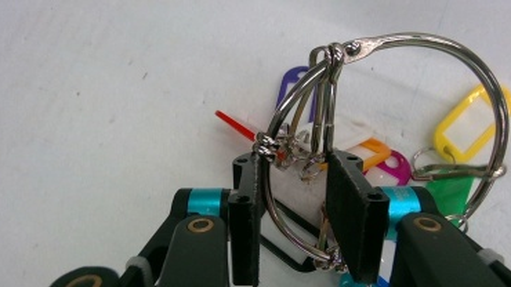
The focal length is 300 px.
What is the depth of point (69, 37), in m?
0.20
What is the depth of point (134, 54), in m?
0.19
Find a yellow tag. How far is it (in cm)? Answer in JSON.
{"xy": [466, 130], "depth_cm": 14.9}
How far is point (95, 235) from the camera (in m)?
0.16
